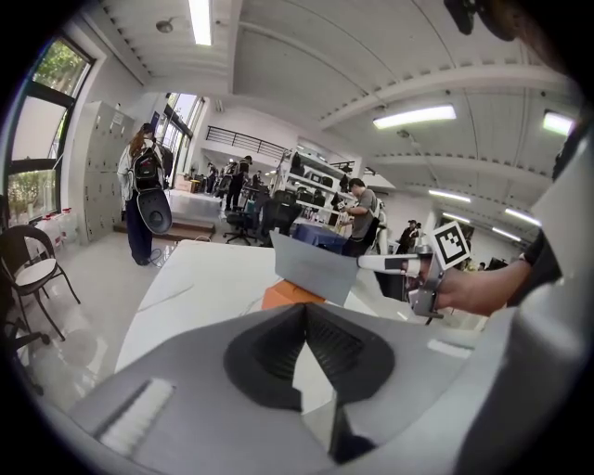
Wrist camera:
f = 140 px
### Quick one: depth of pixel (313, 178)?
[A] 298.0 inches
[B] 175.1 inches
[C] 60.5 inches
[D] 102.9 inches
[D] 102.9 inches

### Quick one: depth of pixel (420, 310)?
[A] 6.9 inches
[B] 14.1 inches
[A] 6.9 inches

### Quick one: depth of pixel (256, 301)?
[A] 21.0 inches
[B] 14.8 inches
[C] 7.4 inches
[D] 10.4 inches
[B] 14.8 inches

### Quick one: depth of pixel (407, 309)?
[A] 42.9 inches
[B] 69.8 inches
[B] 69.8 inches

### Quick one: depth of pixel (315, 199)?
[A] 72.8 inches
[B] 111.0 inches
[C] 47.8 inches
[B] 111.0 inches

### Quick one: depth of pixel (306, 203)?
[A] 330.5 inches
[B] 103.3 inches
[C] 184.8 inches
[B] 103.3 inches

